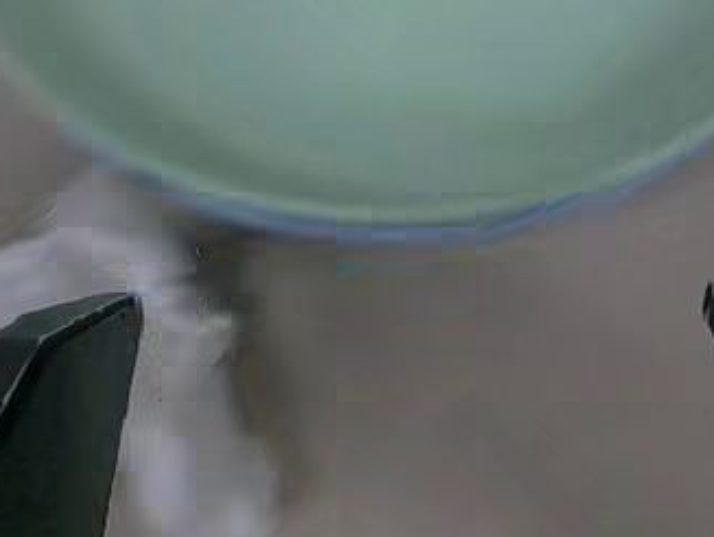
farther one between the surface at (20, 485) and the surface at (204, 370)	The surface at (204, 370)
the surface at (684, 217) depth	6.5in
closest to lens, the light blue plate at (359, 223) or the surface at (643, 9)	The light blue plate at (359, 223)
